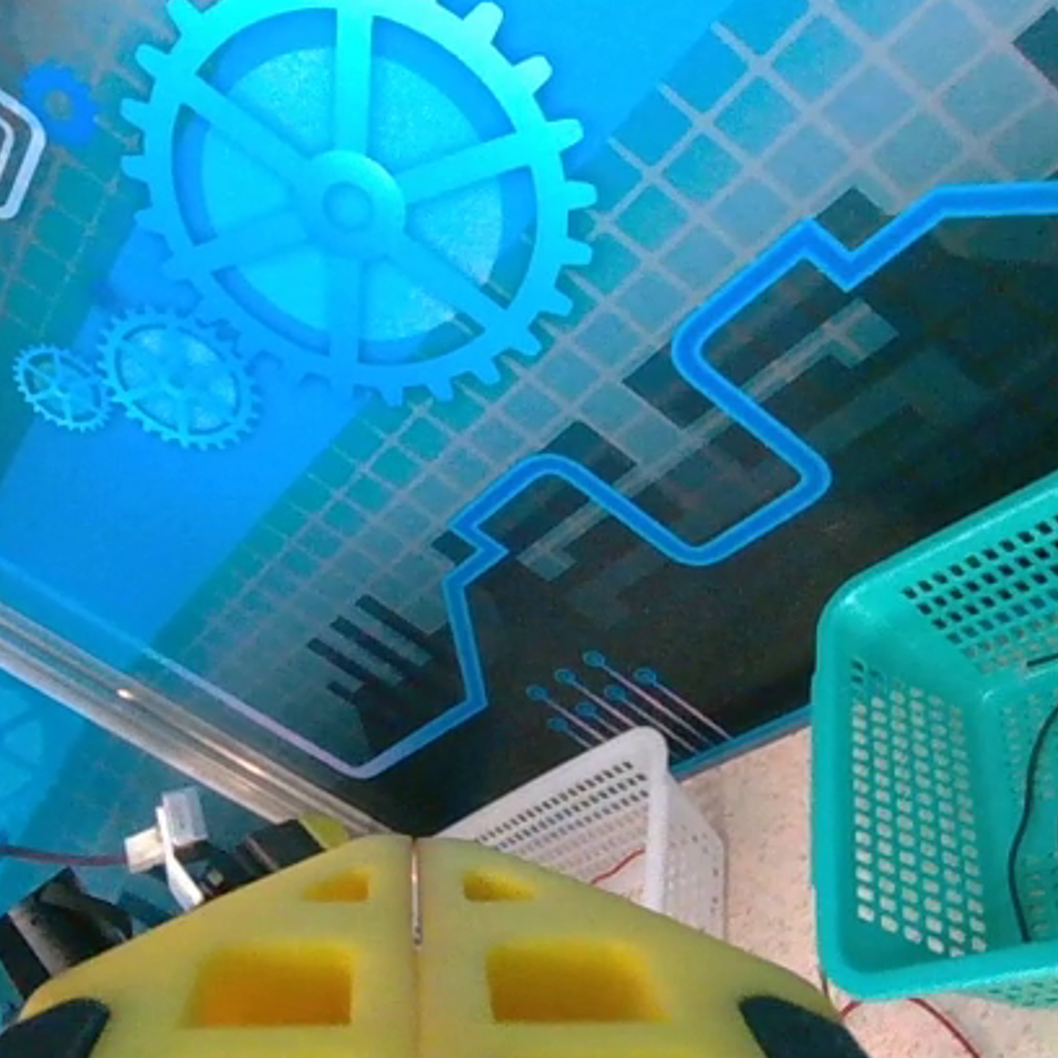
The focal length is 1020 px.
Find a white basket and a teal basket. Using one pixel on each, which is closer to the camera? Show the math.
White basket: at (605, 818), depth ≈ 79.5 cm
Teal basket: at (947, 670), depth ≈ 62.4 cm
Comparison: 62.4 < 79.5
Closer: teal basket
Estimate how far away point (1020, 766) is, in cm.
57.6
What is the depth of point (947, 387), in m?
0.575
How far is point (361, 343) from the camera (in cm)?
66.8
